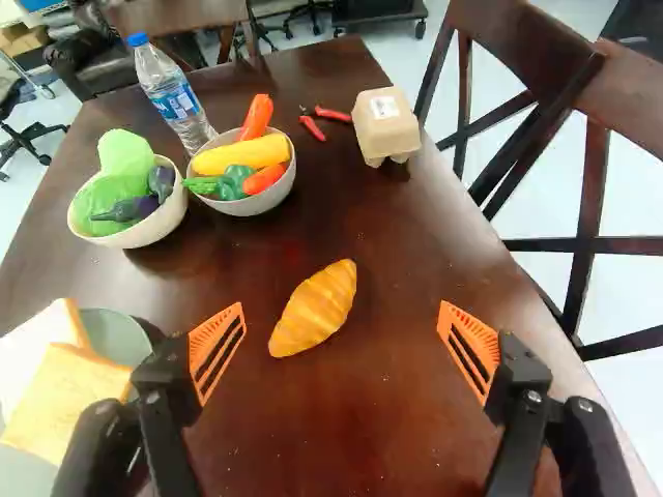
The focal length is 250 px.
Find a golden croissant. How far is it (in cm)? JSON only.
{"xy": [318, 305], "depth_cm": 27.7}
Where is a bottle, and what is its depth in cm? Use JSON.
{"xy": [164, 83], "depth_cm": 33.5}
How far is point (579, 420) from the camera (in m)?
0.093
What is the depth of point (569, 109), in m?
0.363
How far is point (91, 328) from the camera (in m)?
0.324
